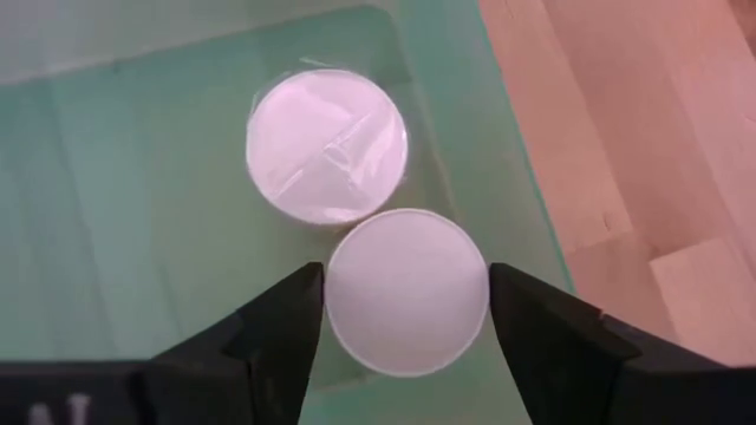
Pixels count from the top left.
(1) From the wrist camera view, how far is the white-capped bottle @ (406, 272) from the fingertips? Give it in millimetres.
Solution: Estimated at 9 millimetres.
